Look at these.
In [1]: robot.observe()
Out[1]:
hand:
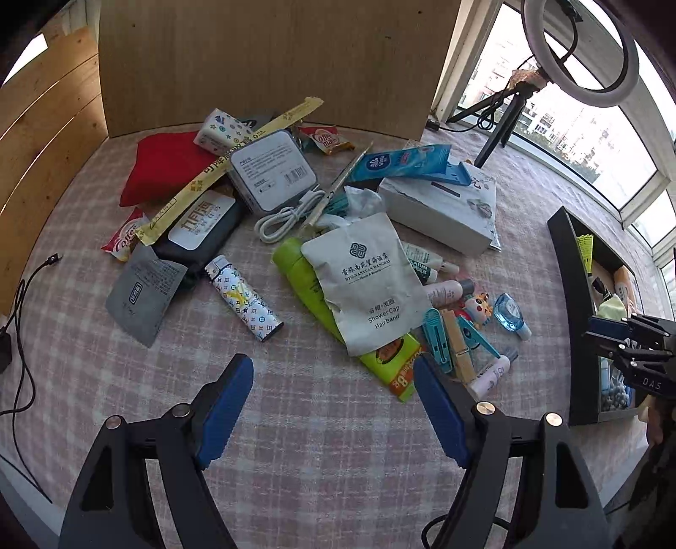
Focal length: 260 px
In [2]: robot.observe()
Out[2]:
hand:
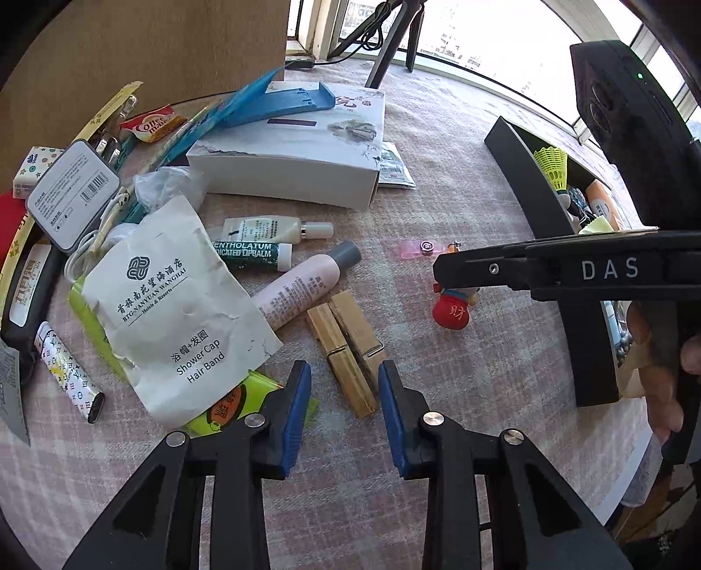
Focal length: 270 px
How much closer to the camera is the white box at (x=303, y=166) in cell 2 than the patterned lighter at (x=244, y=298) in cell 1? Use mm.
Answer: 53 mm.
